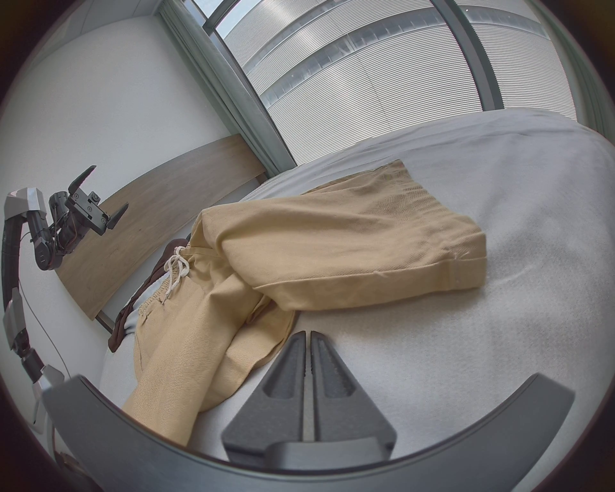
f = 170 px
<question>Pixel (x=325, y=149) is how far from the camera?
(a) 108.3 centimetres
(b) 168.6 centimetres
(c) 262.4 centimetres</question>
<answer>(a)</answer>
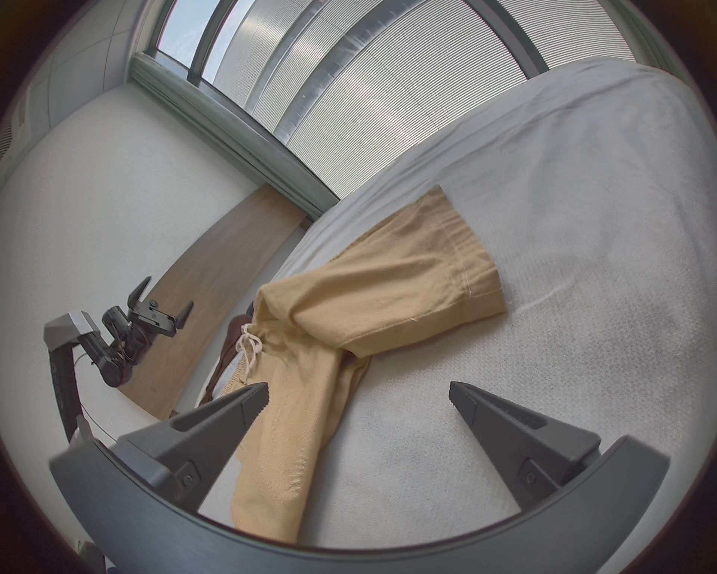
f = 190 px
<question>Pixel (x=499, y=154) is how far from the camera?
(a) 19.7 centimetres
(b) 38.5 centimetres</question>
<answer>(a)</answer>
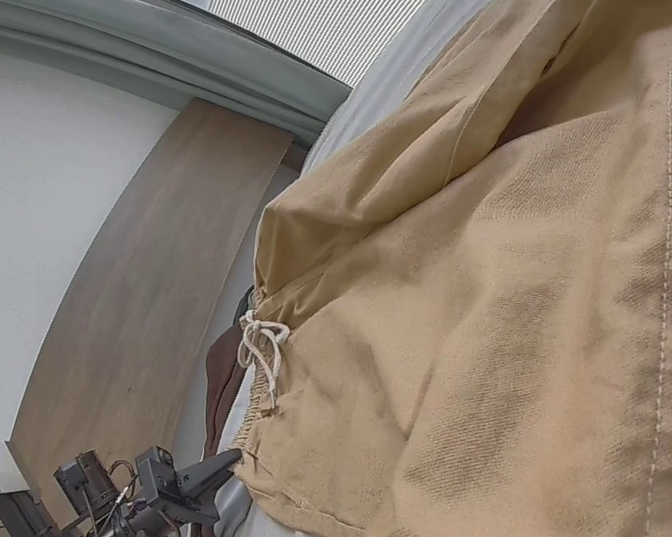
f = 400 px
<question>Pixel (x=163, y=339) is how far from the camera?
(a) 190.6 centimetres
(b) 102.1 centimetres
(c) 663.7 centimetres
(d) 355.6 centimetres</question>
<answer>(b)</answer>
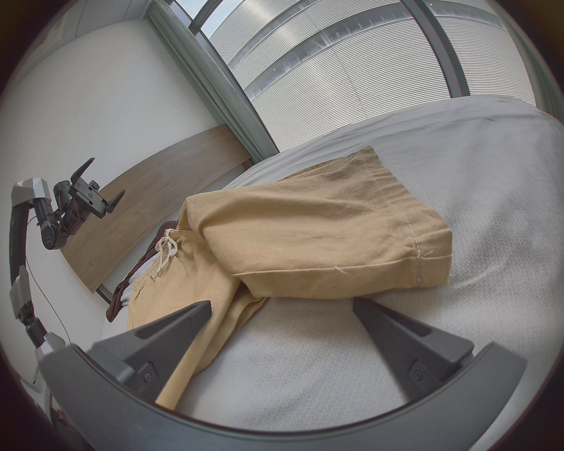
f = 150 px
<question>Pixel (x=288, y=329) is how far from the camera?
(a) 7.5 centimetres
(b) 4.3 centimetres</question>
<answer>(a)</answer>
